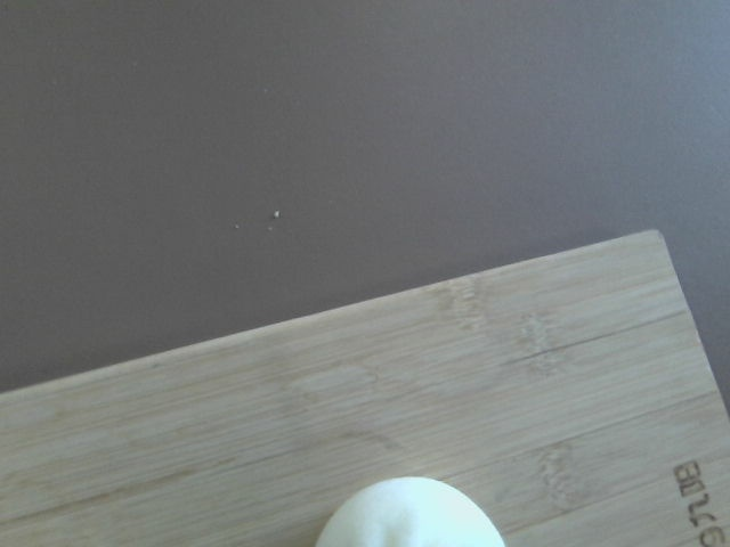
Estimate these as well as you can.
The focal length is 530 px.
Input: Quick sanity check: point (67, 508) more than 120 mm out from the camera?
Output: Yes.
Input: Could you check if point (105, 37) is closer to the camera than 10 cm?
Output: No.
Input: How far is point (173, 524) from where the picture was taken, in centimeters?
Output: 16.4 cm.
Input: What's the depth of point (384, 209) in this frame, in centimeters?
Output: 21.1 cm.
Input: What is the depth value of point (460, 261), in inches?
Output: 8.3 in.
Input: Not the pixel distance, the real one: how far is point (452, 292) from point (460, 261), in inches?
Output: 0.9 in.
